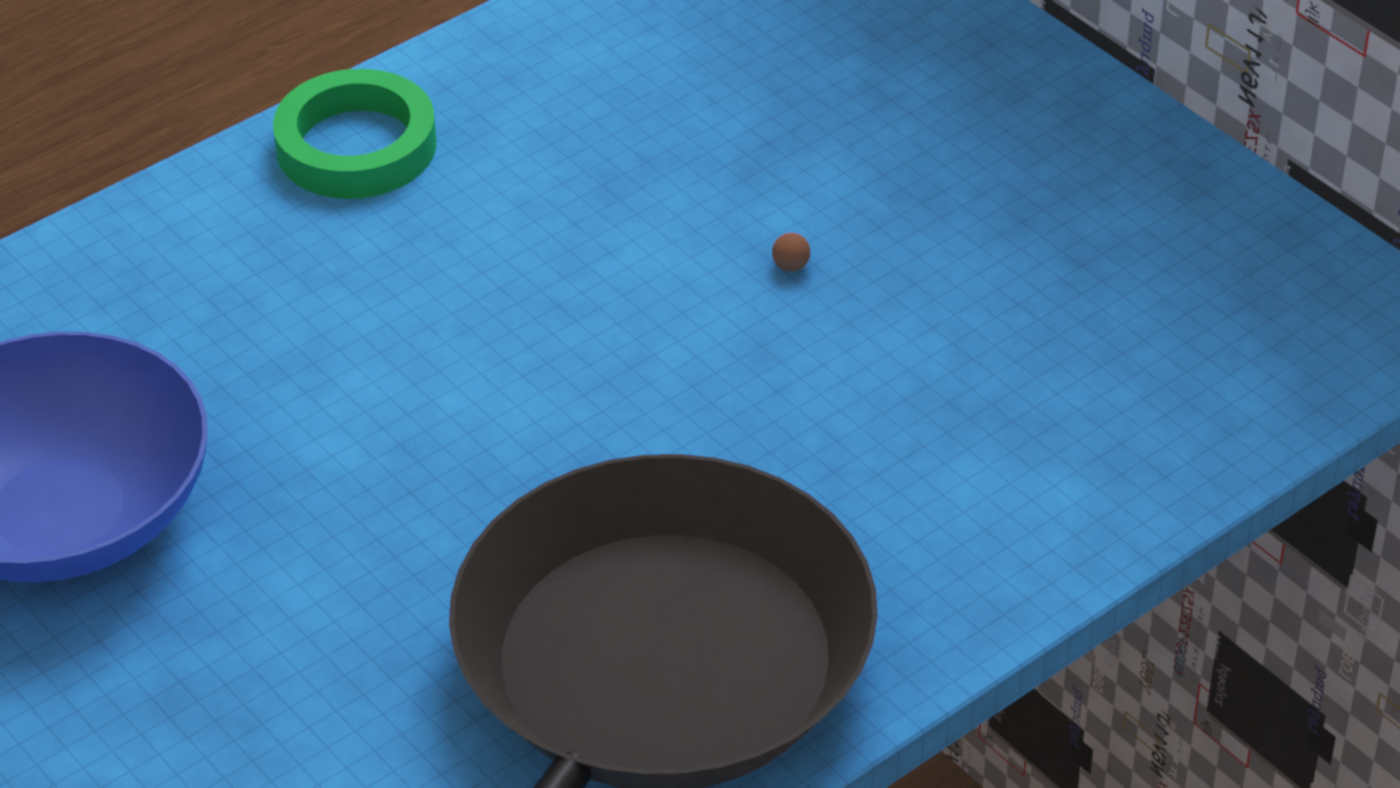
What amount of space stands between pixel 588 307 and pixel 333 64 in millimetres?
1650

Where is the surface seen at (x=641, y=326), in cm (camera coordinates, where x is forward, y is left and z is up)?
(200.9, 3.7, 4.3)

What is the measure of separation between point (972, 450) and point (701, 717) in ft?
0.878

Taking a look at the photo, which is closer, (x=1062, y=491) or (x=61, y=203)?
(x=1062, y=491)

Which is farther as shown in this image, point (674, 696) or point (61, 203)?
point (61, 203)

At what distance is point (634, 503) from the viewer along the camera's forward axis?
1868 millimetres

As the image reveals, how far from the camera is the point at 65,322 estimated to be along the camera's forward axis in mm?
2020

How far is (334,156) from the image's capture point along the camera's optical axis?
6.878 ft

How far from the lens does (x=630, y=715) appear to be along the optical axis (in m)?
1.776

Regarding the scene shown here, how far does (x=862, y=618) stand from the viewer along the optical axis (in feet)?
5.845

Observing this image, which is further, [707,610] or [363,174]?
[363,174]

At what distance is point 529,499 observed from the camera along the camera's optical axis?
184.2cm

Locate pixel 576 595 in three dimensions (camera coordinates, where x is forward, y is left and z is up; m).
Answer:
(1.841, 0.072, -0.117)

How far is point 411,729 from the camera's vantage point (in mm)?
1776

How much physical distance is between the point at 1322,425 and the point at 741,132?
1.486 feet

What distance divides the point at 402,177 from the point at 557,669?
443 mm

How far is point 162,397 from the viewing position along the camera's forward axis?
6.302 feet
